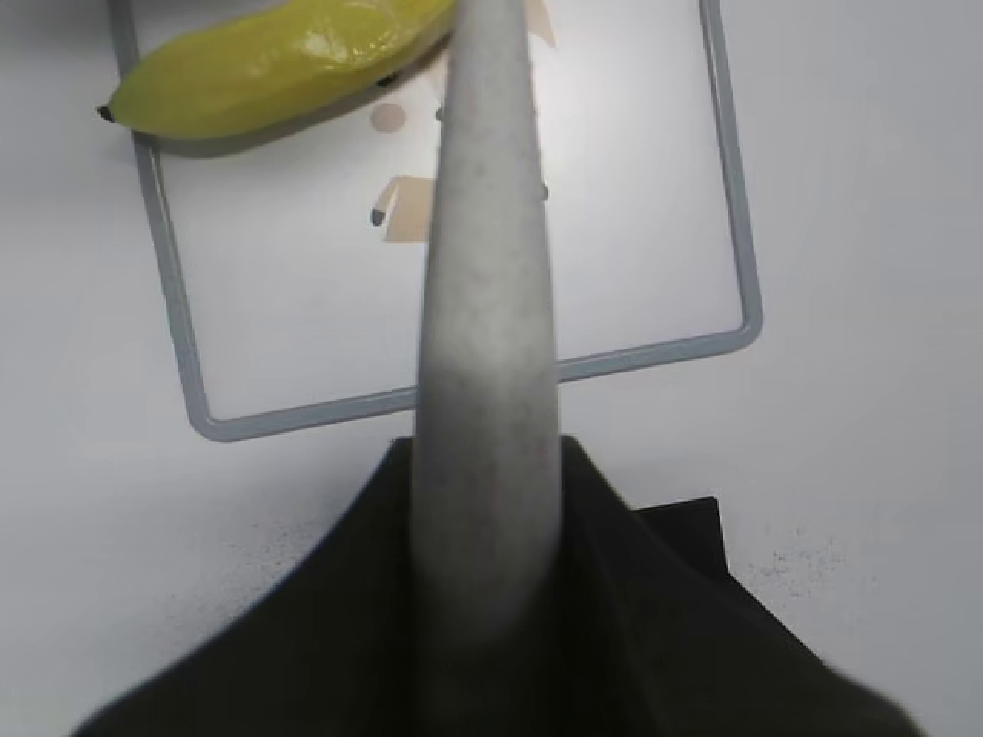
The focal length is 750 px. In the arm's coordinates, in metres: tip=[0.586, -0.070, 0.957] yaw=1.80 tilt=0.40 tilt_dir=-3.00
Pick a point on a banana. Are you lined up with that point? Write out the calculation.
Banana: at (277, 60)
Going straight down, the gripper lands at: (487, 498)
Gap right in the picture ≈ -0.062 m
Gap up in the picture ≈ 0.113 m
Picture right, in the arm's axes = (cos(yaw), sin(yaw)) = (cos(1.80), sin(1.80)) = (-0.227, 0.974)
Picture up, in the arm's axes = (-sin(yaw), cos(yaw)) = (-0.974, -0.227)
Move = gap right * picture right + gap up * picture up = -0.062 * (-0.227, 0.974) + 0.113 * (-0.974, -0.227) = (-0.096, -0.086) m
New position = tip + move = (0.586, -0.070) + (-0.096, -0.086) = (0.490, -0.156) m
Length of the move = sqrt((-0.096)^2 + (-0.086)^2) = 0.129 m
Lined up (within 0.02 m)? 0.129 >= 0.02, so no
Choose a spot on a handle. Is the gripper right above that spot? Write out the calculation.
Handle: at (484, 309)
Going straight down, the gripper lands at: (487, 498)
Gap right in the picture ≈ -0.002 m
Gap up in the picture ≈ 0.030 m
Picture right, in the arm's axes = (cos(yaw), sin(yaw)) = (cos(1.80), sin(1.80)) = (-0.227, 0.974)
Picture up, in the arm's axes = (-sin(yaw), cos(yaw)) = (-0.974, -0.227)
Move = gap right * picture right + gap up * picture up = -0.002 * (-0.227, 0.974) + 0.030 * (-0.974, -0.227) = (-0.029, -0.009) m
New position = tip + move = (0.586, -0.070) + (-0.029, -0.009) = (0.557, -0.079) m
Length of the move = sqrt((-0.029)^2 + (-0.009)^2) = 0.030 m
Lined up (within 0.02 m)? 0.030 >= 0.02, so no
